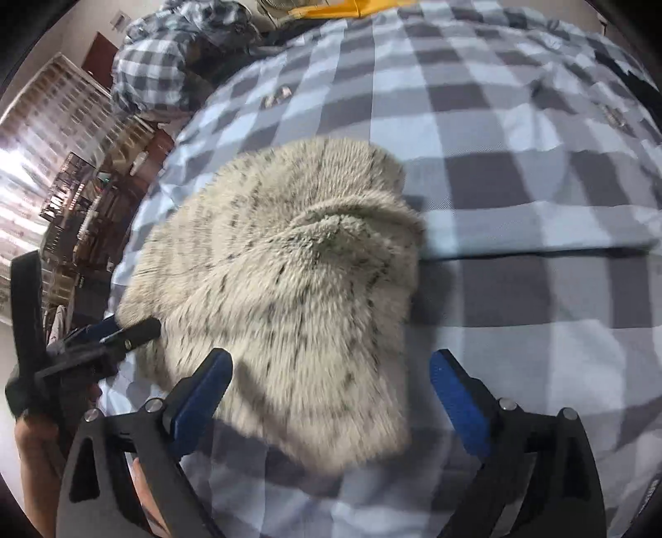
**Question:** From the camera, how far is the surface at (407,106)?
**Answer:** Around 234 mm.

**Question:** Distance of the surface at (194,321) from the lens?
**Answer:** Estimated at 136 mm.

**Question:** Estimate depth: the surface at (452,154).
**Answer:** The camera is 189 mm from the surface at (452,154).

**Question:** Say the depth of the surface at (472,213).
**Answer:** About 166 mm from the camera.

